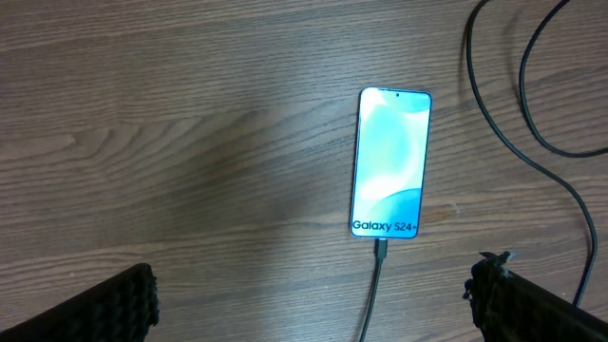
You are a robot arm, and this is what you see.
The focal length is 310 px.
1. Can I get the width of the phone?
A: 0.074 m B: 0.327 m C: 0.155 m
A
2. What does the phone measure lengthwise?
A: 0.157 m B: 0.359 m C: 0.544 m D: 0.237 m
A
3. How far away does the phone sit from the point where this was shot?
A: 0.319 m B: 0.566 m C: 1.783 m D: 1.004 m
A
